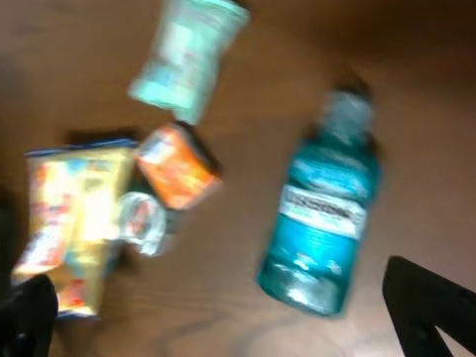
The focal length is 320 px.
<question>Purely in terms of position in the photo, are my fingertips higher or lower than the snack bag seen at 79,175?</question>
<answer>The fingertips are lower in the photo.</answer>
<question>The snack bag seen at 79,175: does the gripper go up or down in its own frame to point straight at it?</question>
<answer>In gripper coordinates, the vertical direction toward the snack bag seen at 79,175 is down.</answer>
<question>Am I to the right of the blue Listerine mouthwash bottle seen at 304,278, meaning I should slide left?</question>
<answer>nope</answer>
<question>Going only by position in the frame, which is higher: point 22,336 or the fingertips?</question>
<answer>The fingertips are higher in the frame.</answer>
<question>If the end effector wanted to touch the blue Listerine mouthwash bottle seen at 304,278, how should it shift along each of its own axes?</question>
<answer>It's 2.9 inches to the right, 4.3 inches down and 5.0 inches forward.</answer>
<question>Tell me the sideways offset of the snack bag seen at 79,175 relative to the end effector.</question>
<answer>Maybe 5.5 inches to the left.</answer>
